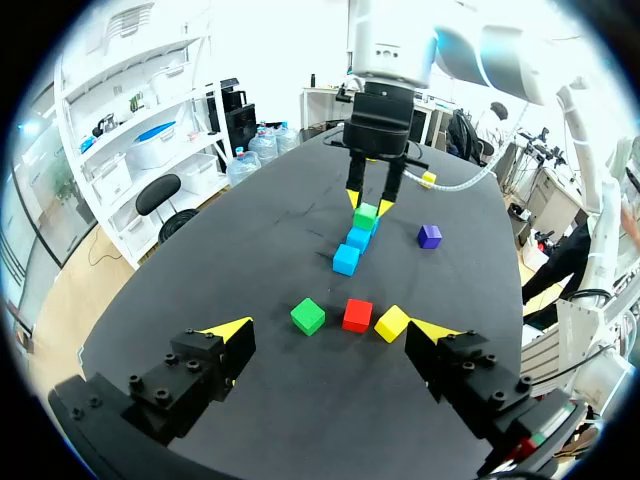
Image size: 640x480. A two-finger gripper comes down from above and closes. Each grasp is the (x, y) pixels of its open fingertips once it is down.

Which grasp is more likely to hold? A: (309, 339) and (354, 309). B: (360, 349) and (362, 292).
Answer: B

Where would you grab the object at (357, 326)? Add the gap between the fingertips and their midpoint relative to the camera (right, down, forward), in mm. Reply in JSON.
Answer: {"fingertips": [[333, 334], [376, 304]], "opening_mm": 69, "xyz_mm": [33, 95, 253]}

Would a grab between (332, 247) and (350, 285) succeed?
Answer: Yes

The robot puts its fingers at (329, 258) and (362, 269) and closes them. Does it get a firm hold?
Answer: Yes

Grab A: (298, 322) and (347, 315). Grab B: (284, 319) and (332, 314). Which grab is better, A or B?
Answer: B

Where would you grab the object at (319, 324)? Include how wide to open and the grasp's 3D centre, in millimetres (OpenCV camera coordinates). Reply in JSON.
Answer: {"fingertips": [[286, 310], [332, 330]], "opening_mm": 64, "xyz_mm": [-26, 95, 250]}

